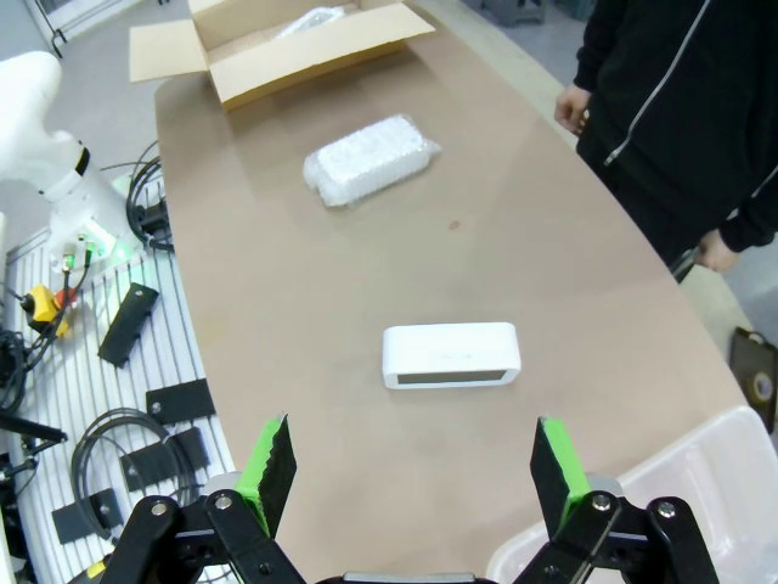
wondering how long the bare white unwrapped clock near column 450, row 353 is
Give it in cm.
13.3cm.

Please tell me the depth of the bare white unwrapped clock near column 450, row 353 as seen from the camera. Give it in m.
0.414m.

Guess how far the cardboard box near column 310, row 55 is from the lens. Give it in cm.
57.3cm.

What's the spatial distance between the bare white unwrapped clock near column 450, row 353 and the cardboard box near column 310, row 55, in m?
0.474m.

